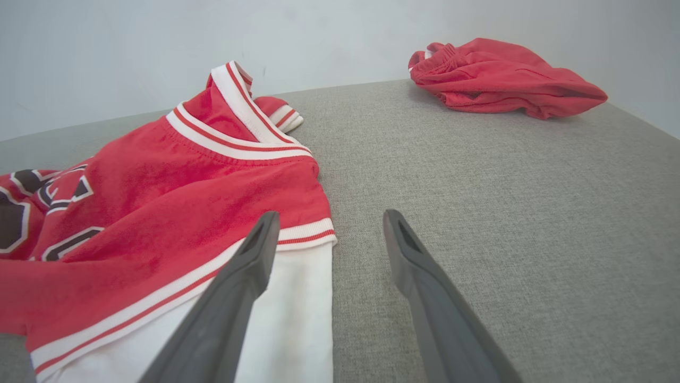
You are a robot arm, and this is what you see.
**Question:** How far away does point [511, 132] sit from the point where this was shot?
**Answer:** Along the camera's viewing axis, point [511, 132] is 0.233 meters out.

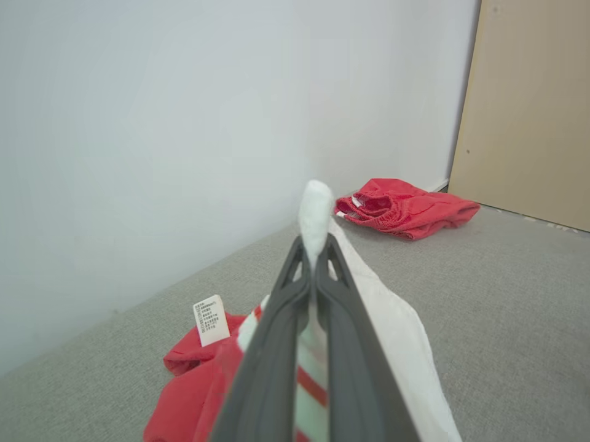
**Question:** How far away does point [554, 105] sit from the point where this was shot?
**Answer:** Along the camera's viewing axis, point [554, 105] is 0.963 meters out.

